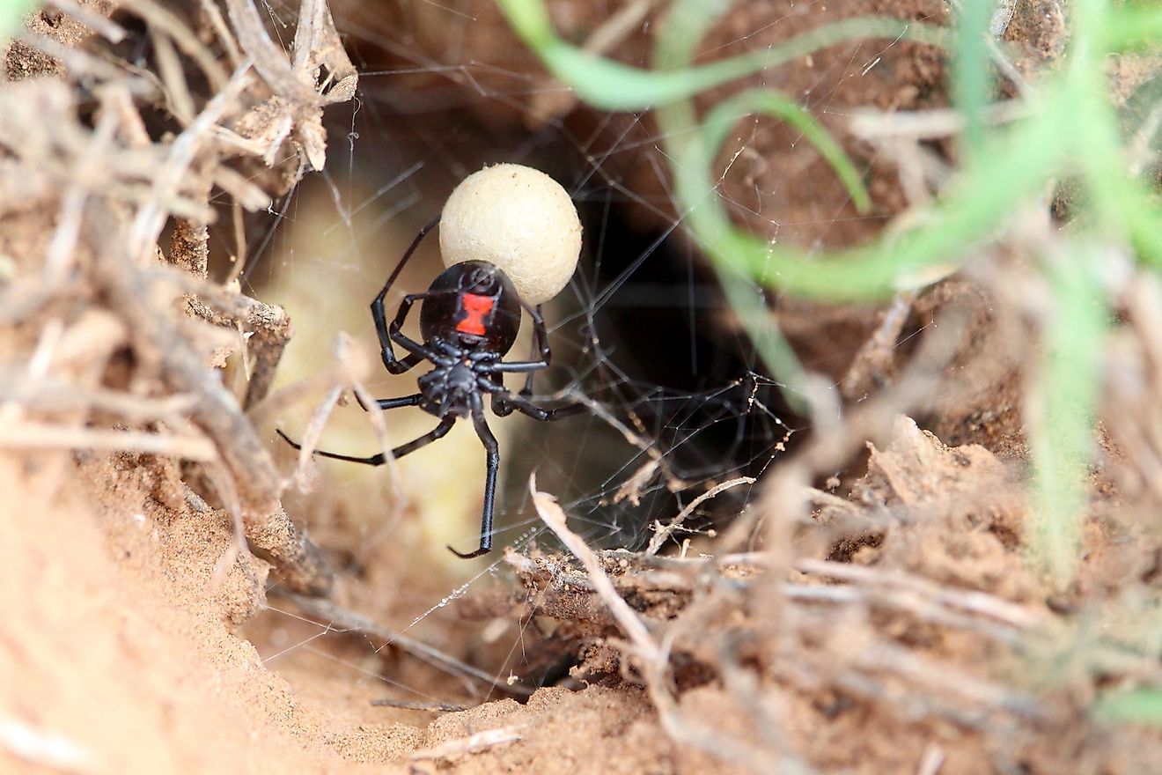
Query: What's the grasp width for the black widow spider? I need it in centimeters. A rough figure will do.
Result: 3
Query: What distance separates the cream-colored egg sac from the camera? I need it in centimeters. A rough figure will do.
Result: 10
Query: Could you estimate how far the black widow spider is from the camera? I need it in centimeters. A rough figure will do.
Result: 12
